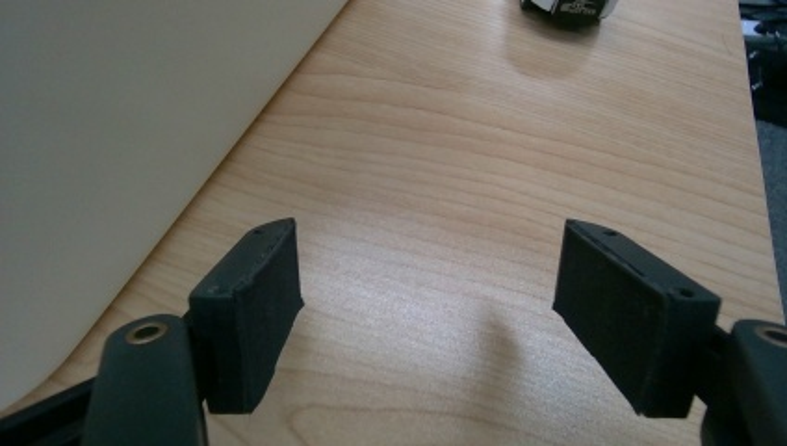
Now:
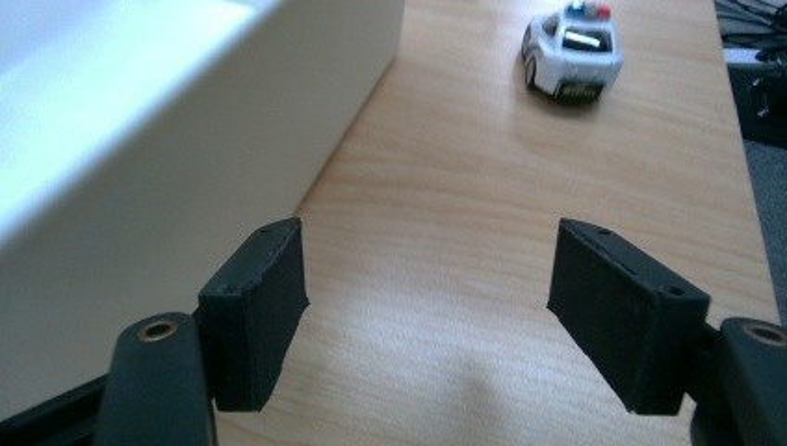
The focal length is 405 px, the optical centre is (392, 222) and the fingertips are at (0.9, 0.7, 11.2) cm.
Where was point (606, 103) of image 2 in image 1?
[606, 28]
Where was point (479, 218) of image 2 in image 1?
[461, 138]
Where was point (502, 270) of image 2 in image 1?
[483, 192]
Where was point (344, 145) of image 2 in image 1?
[314, 56]
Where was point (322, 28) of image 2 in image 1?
out of view
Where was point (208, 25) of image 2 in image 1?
out of view
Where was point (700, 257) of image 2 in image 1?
[696, 187]
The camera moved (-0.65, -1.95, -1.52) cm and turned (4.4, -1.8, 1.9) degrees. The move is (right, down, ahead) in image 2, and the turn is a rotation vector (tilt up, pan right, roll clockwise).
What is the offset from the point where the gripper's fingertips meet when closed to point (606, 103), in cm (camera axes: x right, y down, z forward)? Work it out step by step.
Same point in image 1: (606, 28)
Lens distortion: small
Corrected for the turn = (606, 28) rotated by (-4.4, 1.8, -1.9) degrees = (609, 55)
Shift in y = 55 - 103 = -48 px
Pixels from centre = 55 - 222 = -167 px
Depth = (focal length * move down - pixels from centre * move ahead) / shift = (405 * (-1.95) - (-167) * (-1.52)) / (-48) = (-789.75 - 253.84) / (-48) = -1043.59 / (-48) = 21.7 cm
Right of the camera = (x - centre x) * depth / focal length = (606 - 392) * 21.7 / 405 = 11.5 cm
Down from the camera = (y - centre y) * depth / focal length = (103 - 222) * 21.7 / 405 = -6.4 cm
Offset = (right, down, depth) - fingertips = (11.5, -6.4, 21.7) - (0.9, 0.7, 11.2) = (10.6, -7.1, 10.5) cm
Between the fingers? no
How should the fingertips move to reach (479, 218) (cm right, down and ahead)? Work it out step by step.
Same point in image 1: (461, 138)
Lens distortion: small
Corrected for the turn = (461, 138) rotated by (-4.4, 1.8, -1.9) degrees = (471, 167)
Shift in y = 167 - 218 = -51 px
Pixels from centre = 167 - 222 = -55 px
Depth = (focal length * move down - pixels from centre * move ahead) / shift = (405 * (-1.95) - (-55) * (-1.52)) / (-51) = (-789.75 - 83.6) / (-51) = -873.35 / (-51) = 17.1 cm
Right of the camera = (x - centre x) * depth / focal length = (479 - 392) * 17.1 / 405 = 3.7 cm
Down from the camera = (y - centre y) * depth / focal length = (218 - 222) * 17.1 / 405 = -0.2 cm
Offset = (right, down, depth) - fingertips = (3.7, -0.2, 17.1) - (0.9, 0.7, 11.2) = (2.8, -0.9, 5.9) cm
Between the fingers? no
